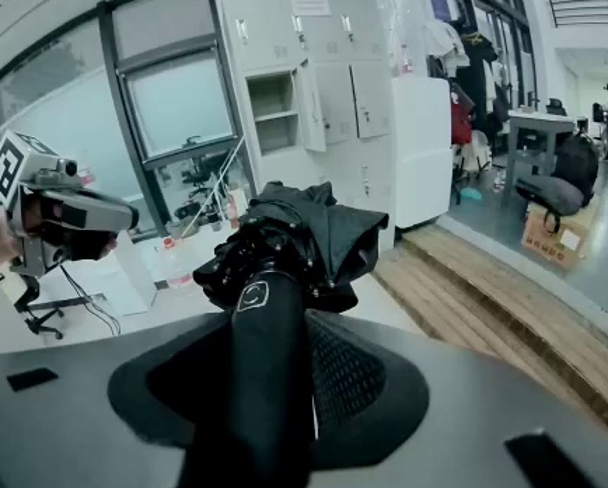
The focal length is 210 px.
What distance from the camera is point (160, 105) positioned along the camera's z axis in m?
1.279

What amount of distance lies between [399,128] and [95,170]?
2550 millimetres

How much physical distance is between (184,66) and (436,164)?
204.4 centimetres

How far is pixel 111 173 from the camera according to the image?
1.403m

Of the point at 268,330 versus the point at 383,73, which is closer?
the point at 268,330

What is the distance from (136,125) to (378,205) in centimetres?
205.3

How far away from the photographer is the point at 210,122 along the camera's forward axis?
4.814 ft

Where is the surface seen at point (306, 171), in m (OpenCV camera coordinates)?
(0.017, -0.394, 1.118)

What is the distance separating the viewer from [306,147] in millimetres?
1055

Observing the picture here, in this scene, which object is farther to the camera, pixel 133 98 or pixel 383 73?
pixel 133 98

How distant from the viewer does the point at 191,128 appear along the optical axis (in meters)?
1.448

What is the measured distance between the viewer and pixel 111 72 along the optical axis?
975mm

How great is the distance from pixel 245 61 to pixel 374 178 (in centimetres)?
96.8

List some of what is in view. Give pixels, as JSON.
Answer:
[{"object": "bunched canopy", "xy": [304, 226]}]

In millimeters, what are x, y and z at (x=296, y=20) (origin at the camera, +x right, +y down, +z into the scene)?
(6, -1096, 711)

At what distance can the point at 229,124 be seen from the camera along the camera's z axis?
1510 mm

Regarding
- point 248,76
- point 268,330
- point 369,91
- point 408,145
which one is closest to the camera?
point 268,330

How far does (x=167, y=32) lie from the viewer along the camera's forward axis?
968 mm
